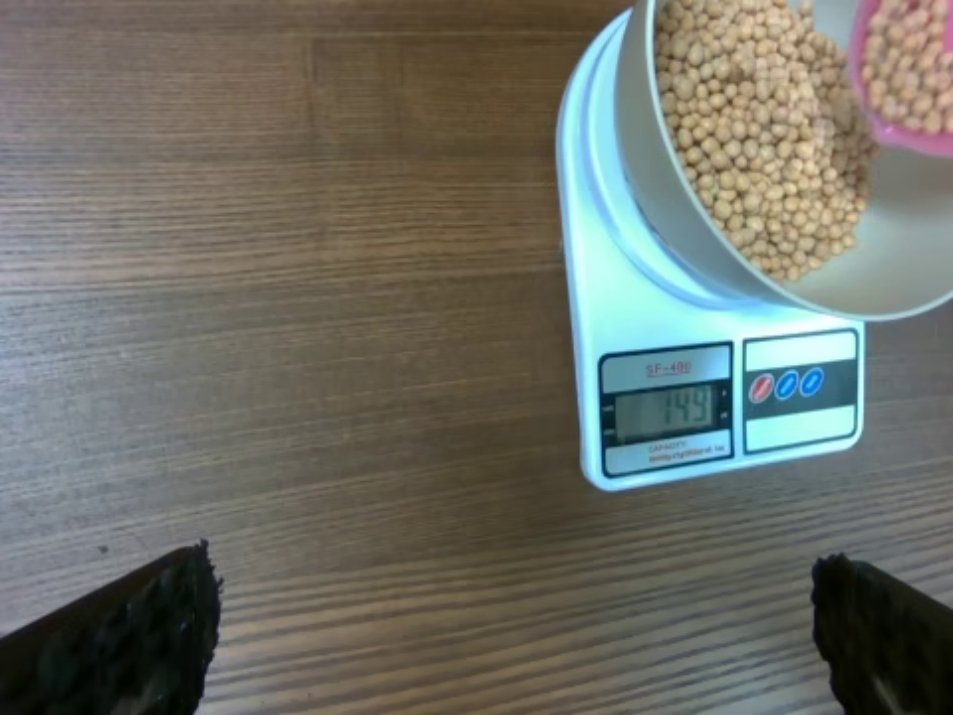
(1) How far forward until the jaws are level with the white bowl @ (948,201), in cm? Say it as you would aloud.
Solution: Nineteen centimetres.
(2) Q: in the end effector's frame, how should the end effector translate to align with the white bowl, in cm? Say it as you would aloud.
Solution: Seventeen centimetres to the right and two centimetres up.
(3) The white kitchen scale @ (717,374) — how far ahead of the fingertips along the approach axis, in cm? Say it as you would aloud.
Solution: Nineteen centimetres.
